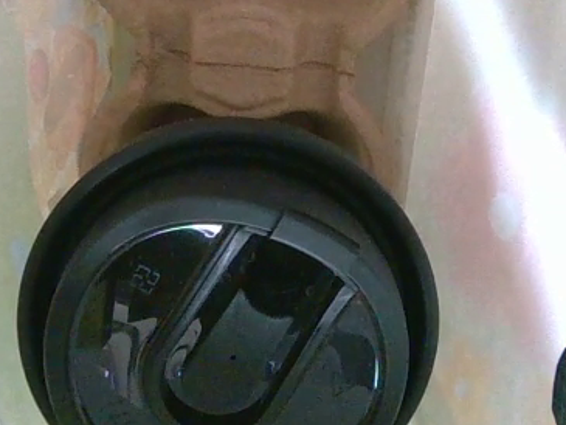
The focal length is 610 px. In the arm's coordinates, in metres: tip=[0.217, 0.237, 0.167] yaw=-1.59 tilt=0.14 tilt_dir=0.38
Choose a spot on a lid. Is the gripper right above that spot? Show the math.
Lid: pixel (228, 314)
Where the gripper would land: (267, 308)
Offset right in the picture ≈ -0.007 m
Offset up in the picture ≈ -0.001 m
Picture right, in the arm's axes = (cos(yaw), sin(yaw)) = (cos(-1.59), sin(-1.59)) = (-0.019, -1.000)
Picture up, in the arm's axes = (-sin(yaw), cos(yaw)) = (1.000, -0.019)
Move = offset right × picture right + offset up × picture up = -0.007 × (-0.019, -1.000) + (-0.001) × (1.000, -0.019) = (-0.001, 0.007) m
Target = tip + move = (0.217, 0.237) + (-0.001, 0.007) = (0.216, 0.244) m
Distance to move = √((-0.001)² + 0.007²) = 0.007 m
Lined up (within 0.02 m)? 0.007 < 0.02, so yes
